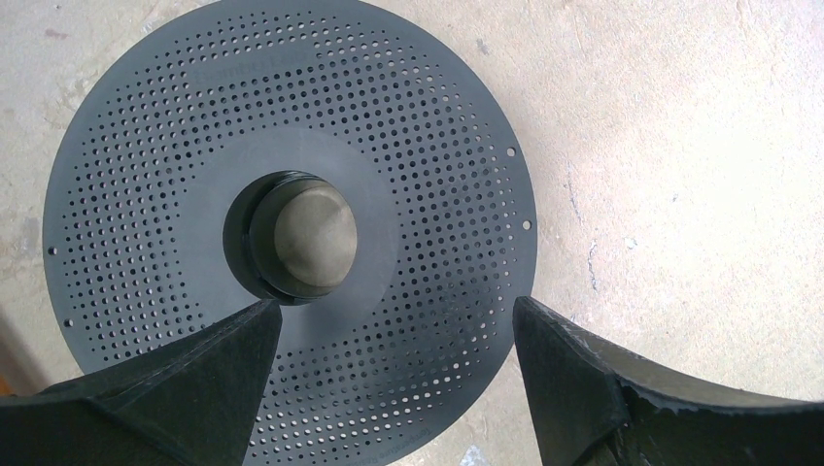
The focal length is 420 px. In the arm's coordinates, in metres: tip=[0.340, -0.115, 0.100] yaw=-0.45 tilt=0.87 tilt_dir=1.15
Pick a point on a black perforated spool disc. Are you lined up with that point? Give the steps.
Black perforated spool disc: pixel (267, 87)
Spot straight below the gripper: (400, 301)
Error right in the image ≈ -0.053 m
Error up in the image ≈ 0.085 m
Image right, in the arm's axes = (cos(yaw), sin(yaw)) = (cos(-0.45), sin(-0.45)) = (0.900, -0.435)
Image up, in the arm's axes = (-sin(yaw), cos(yaw)) = (0.435, 0.900)
Move = error right × image right + error up × image up = -0.053 × (0.900, -0.435) + 0.085 × (0.435, 0.900) = (-0.011, 0.100) m
Goal = tip + move = (0.340, -0.115) + (-0.011, 0.100) = (0.329, -0.015) m
Distance to move = √((-0.011)² + 0.100²) = 0.101 m
Lined up (within 0.02 m)? 0.101 ≥ 0.02, so no
